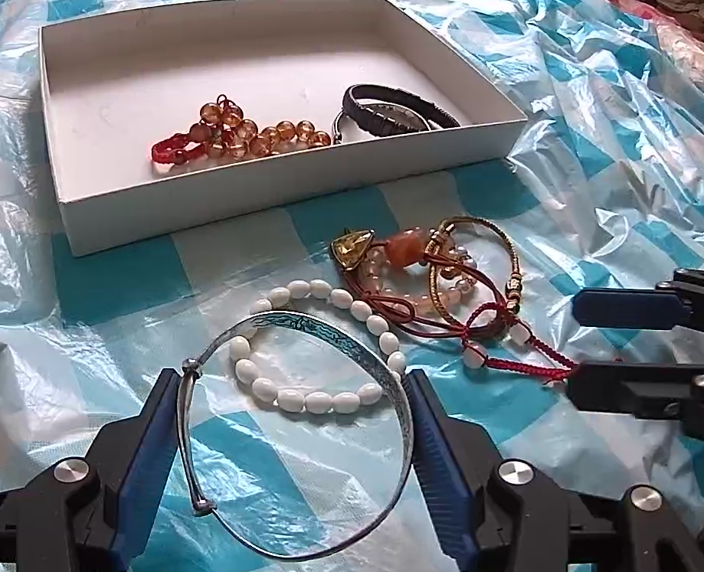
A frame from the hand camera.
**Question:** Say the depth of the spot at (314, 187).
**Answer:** 0.234 m

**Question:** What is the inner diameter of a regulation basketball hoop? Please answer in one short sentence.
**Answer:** A regulation basketball hoop has an inner diameter of 18 inches, or about 46 centimetres.

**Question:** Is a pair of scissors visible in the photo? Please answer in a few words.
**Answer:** No, it is not.

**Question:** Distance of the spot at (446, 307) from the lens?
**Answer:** 0.216 m

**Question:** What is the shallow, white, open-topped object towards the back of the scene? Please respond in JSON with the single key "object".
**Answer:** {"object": "box"}

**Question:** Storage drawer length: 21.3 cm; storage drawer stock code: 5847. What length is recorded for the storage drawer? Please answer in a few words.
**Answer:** 21.3 cm

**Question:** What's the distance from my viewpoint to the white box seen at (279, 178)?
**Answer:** 0.215 m

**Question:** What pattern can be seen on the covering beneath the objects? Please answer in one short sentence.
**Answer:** The covering has a blue and white checked pattern.

